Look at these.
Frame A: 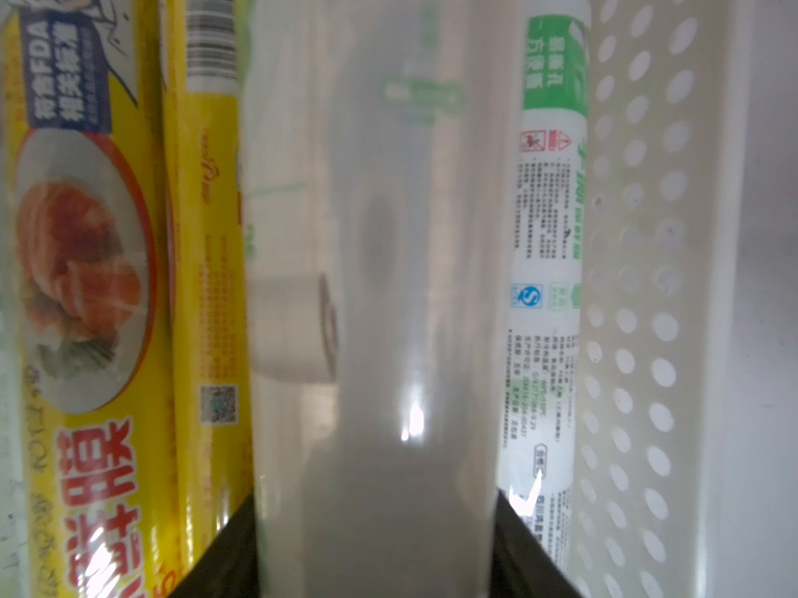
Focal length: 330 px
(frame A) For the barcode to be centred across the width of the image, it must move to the right.
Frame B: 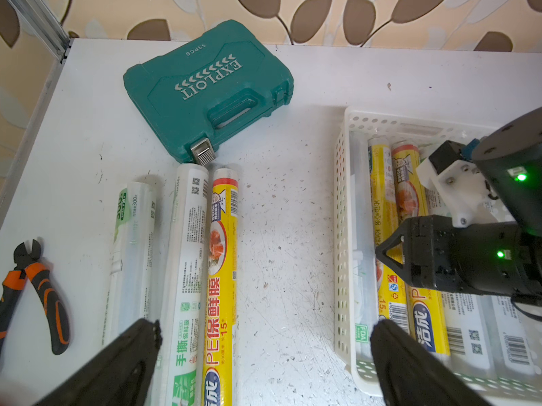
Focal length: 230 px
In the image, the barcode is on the right.
